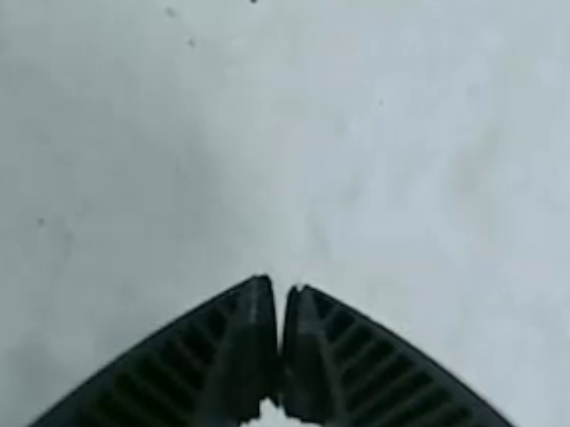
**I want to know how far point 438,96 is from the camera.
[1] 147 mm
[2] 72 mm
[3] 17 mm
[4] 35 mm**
1

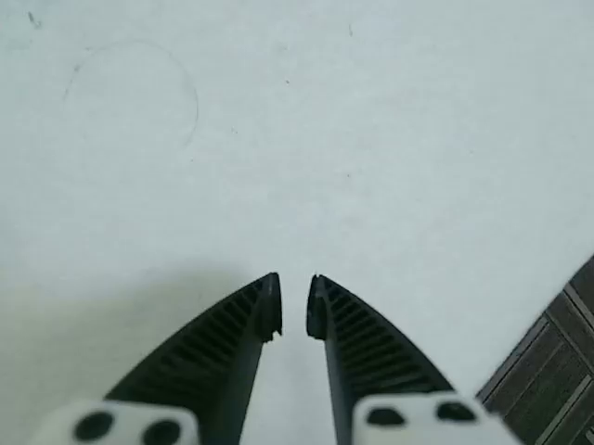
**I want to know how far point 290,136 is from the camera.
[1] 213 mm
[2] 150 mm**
2

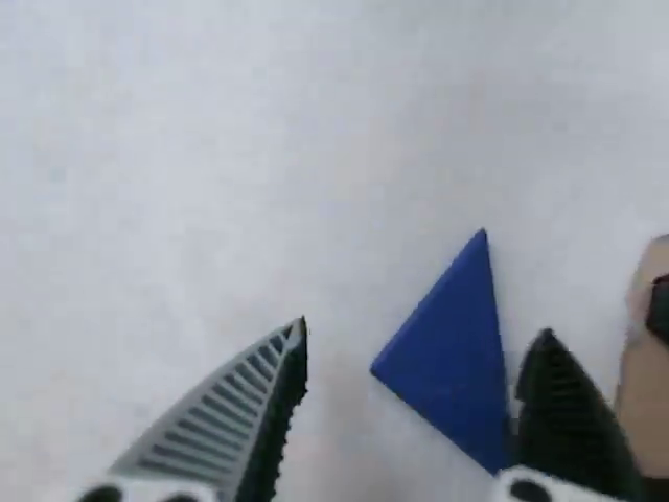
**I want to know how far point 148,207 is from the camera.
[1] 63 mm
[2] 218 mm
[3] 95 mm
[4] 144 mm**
4

